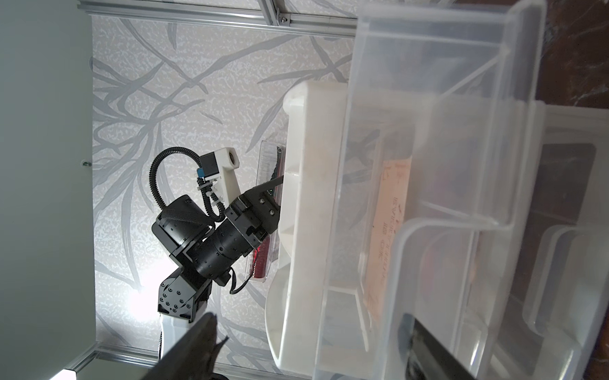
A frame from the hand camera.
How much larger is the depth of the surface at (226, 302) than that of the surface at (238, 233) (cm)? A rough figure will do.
43 cm.
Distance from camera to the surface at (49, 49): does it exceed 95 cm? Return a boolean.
False
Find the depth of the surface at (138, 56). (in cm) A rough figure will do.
69 cm.
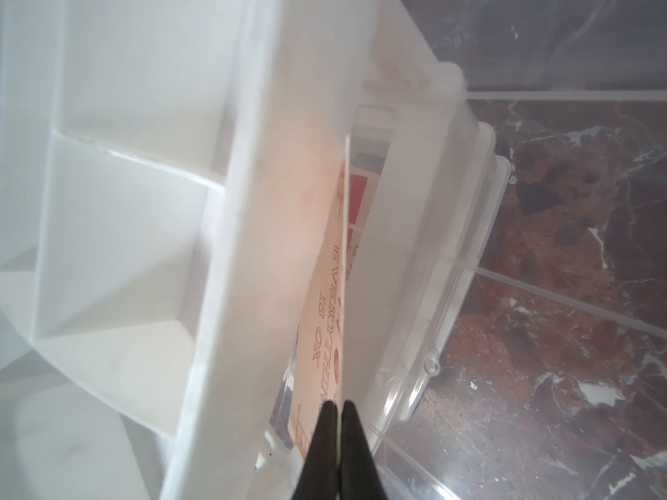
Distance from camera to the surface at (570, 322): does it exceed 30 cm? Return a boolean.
False
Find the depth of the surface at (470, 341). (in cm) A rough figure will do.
24 cm.
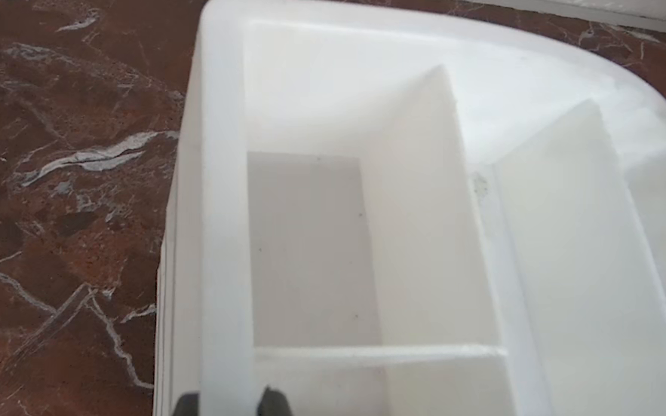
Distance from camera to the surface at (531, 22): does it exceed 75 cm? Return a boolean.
False
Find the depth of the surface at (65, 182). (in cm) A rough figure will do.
33 cm.
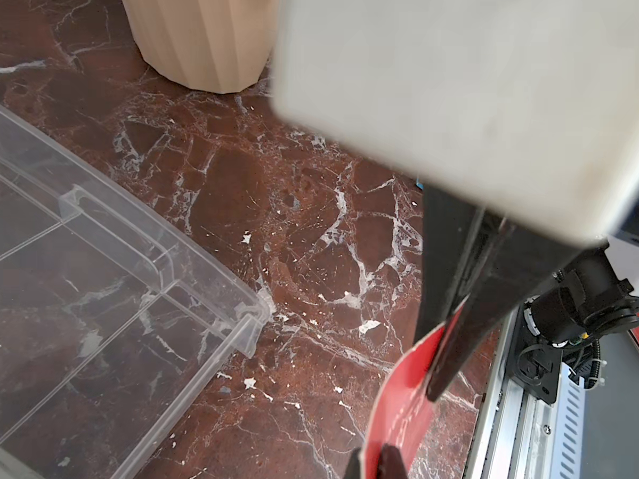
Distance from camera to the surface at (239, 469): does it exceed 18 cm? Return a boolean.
True
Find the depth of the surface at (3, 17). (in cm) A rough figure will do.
47 cm.
